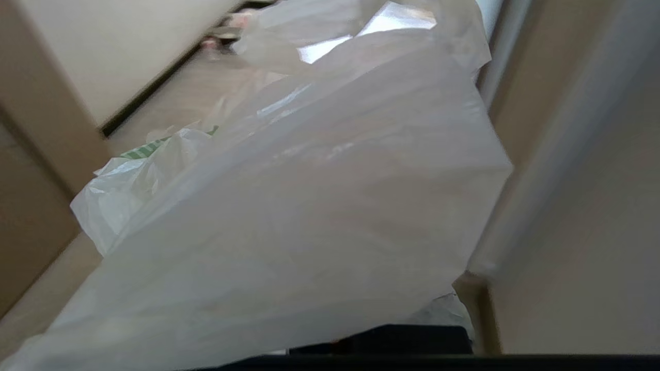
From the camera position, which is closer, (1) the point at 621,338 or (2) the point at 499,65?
(1) the point at 621,338

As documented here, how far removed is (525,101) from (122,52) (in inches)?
55.14

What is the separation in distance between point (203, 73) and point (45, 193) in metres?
0.948

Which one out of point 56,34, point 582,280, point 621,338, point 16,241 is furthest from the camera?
point 56,34

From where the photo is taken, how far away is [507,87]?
0.441m

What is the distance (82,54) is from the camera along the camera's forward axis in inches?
43.74

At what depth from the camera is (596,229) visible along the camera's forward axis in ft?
1.389

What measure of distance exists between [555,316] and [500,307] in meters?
0.192

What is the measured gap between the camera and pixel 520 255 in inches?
24.26

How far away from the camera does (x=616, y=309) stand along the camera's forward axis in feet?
1.229

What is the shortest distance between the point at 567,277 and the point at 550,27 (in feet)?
1.104

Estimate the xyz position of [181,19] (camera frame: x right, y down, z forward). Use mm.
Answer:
(-711, -793, 1594)

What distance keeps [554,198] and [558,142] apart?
94mm

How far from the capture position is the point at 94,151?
100.8cm

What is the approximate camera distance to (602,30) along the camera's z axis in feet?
1.258

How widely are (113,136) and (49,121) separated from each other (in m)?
0.392

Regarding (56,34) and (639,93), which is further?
(56,34)

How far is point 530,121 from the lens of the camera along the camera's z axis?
18.31 inches

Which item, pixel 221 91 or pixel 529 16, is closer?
pixel 529 16

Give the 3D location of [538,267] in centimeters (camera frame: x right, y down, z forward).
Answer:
(34.5, 13.5, 54.8)

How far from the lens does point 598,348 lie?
1.306ft

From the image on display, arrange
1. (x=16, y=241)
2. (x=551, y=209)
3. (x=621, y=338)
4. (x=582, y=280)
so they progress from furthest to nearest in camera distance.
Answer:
(x=16, y=241), (x=551, y=209), (x=582, y=280), (x=621, y=338)

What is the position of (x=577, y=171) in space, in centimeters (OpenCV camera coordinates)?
(35.9, -2.0, 48.2)
